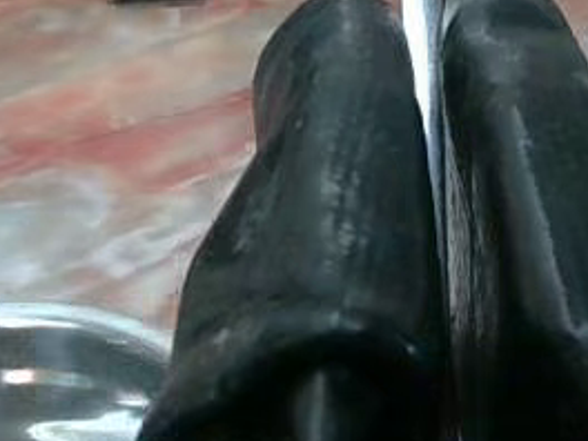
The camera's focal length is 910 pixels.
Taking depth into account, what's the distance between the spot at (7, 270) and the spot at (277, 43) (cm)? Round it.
27
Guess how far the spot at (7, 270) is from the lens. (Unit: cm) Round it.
35
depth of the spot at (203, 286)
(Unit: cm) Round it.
8
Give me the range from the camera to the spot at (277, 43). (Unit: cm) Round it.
10
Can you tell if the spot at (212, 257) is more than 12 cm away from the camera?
Nope.
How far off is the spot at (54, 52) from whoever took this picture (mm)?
523
